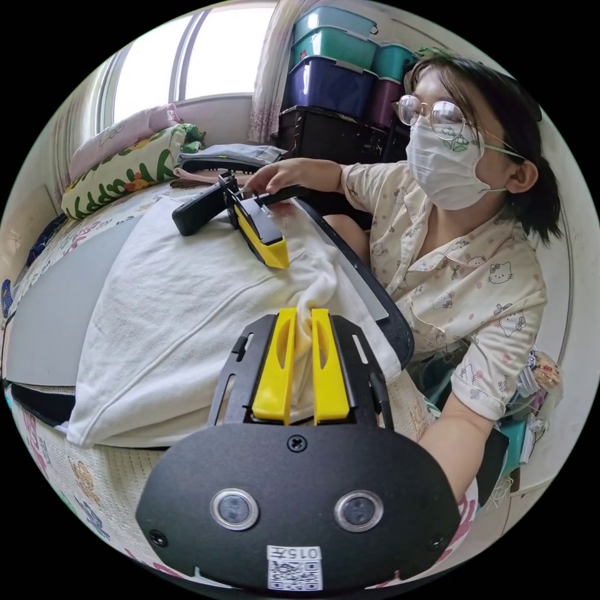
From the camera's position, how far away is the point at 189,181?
2.820 ft

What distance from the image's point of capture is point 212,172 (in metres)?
0.854
